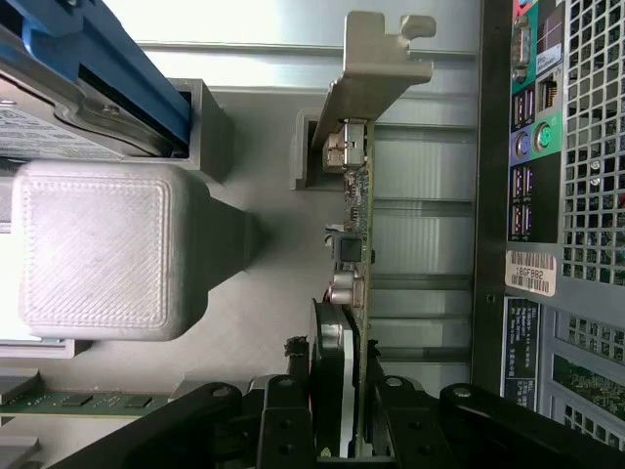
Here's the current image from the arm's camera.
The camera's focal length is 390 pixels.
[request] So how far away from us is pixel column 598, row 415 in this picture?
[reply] About 6.1 inches.
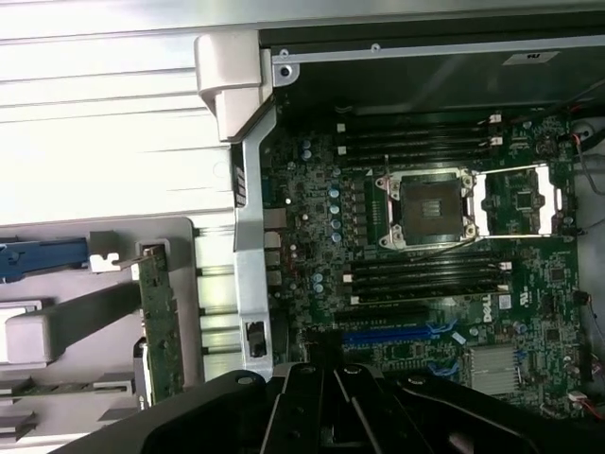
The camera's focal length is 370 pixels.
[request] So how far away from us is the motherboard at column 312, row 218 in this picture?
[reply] About 13.9 inches.
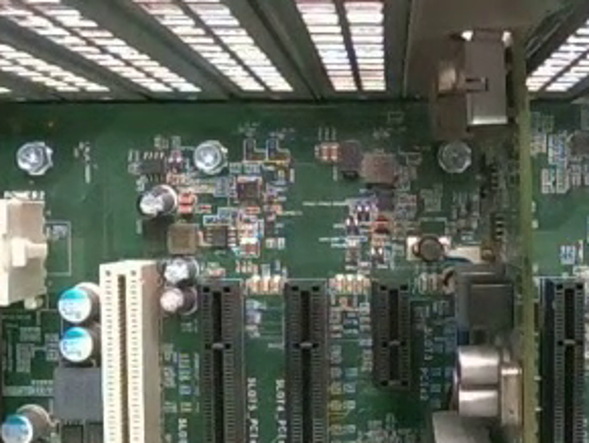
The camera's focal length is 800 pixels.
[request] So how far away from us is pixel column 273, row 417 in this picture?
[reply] About 7.8 inches.
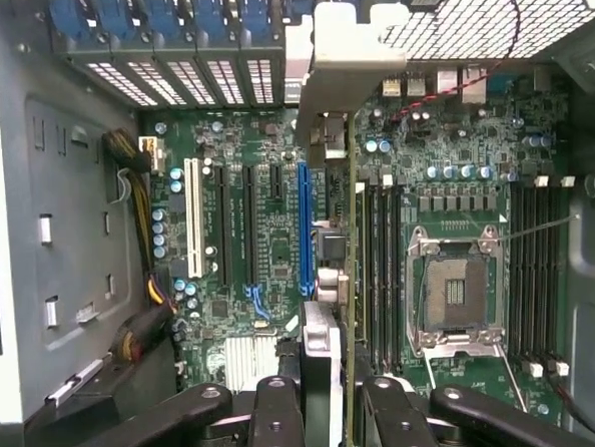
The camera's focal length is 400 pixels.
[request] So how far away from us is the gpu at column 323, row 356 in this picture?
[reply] About 4.8 inches.
